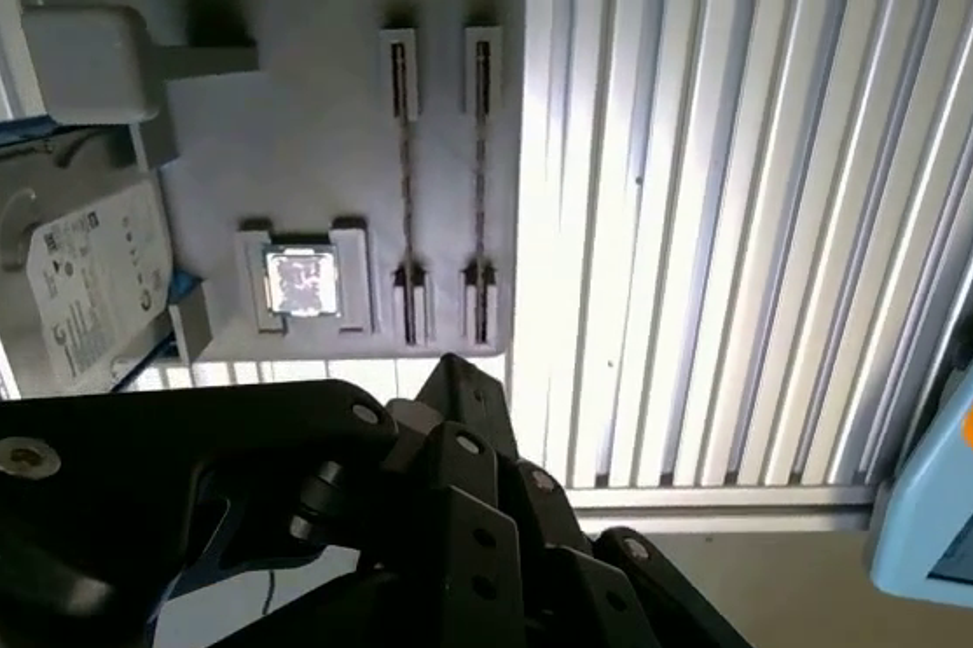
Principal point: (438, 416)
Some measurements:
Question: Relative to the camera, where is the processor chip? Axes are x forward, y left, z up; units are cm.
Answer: [34.6, 7.0, 6.7]

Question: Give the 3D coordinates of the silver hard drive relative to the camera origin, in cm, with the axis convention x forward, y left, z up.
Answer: [26.1, 13.9, 4.6]

